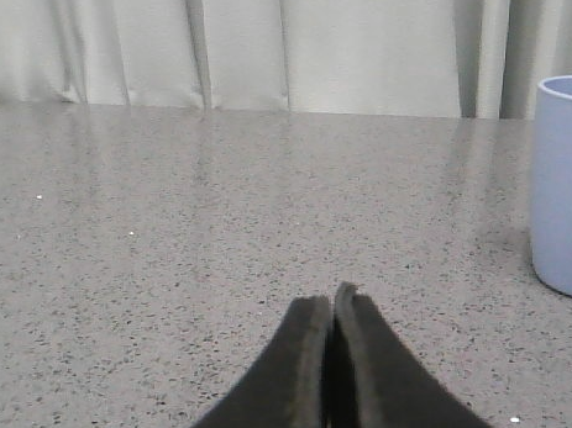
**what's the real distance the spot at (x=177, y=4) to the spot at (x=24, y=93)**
roughly 21.1 centimeters

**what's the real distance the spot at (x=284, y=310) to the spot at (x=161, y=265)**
roughly 8.4 centimeters

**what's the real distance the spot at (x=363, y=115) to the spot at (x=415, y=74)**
roughly 7.2 centimeters

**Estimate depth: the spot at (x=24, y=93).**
roughly 71.5 centimeters

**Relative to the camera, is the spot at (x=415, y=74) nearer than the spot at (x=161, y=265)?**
no

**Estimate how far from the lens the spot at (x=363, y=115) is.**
roughly 67.3 centimeters

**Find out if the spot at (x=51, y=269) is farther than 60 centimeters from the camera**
no

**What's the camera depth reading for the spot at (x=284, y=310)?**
roughly 30.2 centimeters

